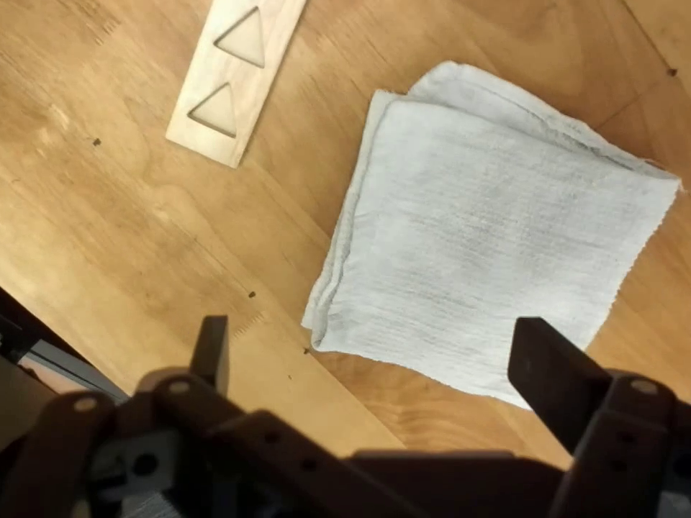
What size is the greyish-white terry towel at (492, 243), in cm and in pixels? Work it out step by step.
True span ≈ 21.0 cm
Edge pixels: (449, 384), (538, 99)
Span in the image = √((538 − 449)² + (384 − 99)²) = 299 px
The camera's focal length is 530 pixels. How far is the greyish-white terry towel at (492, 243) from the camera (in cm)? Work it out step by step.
Depth = focal length × true span / span in the image = 530 × 21.0 / 299 = 37.2 cm
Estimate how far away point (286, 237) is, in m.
0.391
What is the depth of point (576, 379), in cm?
12.7
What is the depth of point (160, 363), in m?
0.441
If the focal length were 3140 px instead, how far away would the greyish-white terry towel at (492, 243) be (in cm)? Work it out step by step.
Depth = focal length × true span / span in the image = 3140 × 21.0 / 299 = 220.5 cm
